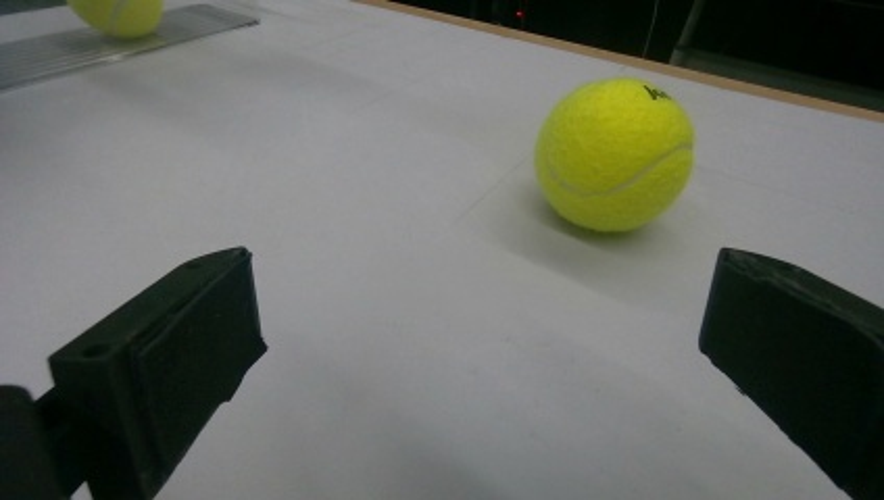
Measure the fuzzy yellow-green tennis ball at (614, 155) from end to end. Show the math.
Real size: about 6.0 cm
Opposite edges: (536, 155), (691, 155)
Size in the image = 691 - 536 = 155 px
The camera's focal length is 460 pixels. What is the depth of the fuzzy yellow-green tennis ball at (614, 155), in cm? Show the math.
Depth = focal length * real size / size in the image = 460 * 6.0 / 155 = 17.8 cm
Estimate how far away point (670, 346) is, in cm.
16.6
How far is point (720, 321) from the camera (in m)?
0.085
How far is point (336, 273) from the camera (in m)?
0.186
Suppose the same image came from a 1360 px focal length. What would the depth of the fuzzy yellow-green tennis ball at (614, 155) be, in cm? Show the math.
Depth = focal length * real size / size in the image = 1360 * 6.0 / 155 = 52.6 cm
